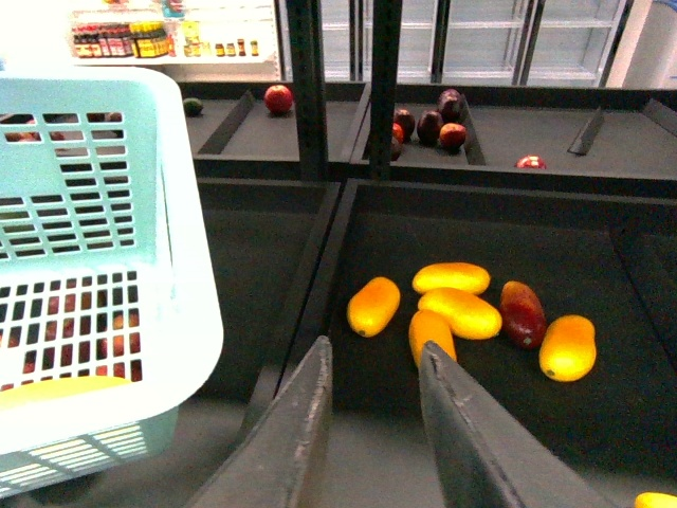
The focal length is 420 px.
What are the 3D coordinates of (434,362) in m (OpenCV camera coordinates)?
(0.020, 0.022, 0.089)

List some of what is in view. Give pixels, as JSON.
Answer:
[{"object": "avocado", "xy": [190, 106]}]

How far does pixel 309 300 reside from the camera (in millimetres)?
628

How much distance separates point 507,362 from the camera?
1.918 feet

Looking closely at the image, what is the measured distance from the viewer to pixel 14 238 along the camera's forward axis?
1.238ft

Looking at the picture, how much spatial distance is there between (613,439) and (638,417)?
0.055m

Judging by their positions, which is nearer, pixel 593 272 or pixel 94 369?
pixel 94 369

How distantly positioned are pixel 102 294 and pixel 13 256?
0.268 feet

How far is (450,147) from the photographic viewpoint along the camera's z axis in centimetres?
116.2

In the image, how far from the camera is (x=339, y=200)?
0.877 meters

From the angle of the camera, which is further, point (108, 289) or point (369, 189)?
point (369, 189)

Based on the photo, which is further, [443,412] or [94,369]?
[94,369]

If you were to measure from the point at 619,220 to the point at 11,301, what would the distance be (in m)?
0.968

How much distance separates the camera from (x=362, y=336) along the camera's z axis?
618 millimetres

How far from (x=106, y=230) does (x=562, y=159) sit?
1.088 meters

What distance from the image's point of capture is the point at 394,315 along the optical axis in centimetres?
66.4

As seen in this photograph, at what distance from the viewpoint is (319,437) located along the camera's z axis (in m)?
0.069

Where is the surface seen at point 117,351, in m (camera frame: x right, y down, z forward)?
(-0.194, 0.081, 0.367)
